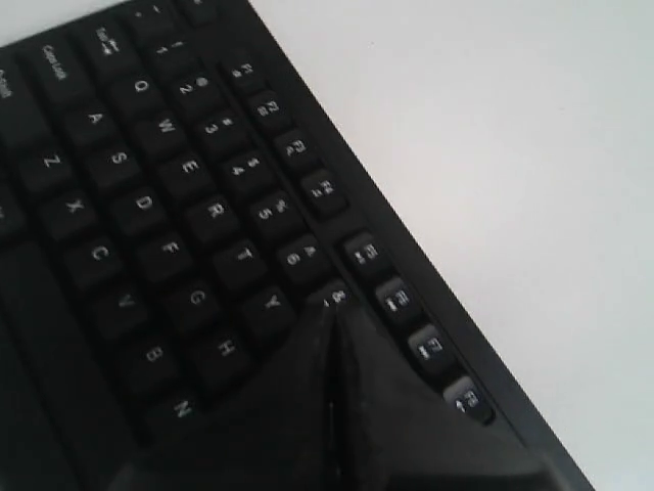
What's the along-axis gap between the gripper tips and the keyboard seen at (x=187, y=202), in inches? Around 2.4 in
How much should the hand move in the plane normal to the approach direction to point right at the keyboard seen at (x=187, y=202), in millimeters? Left: 48 mm, up: 22 mm
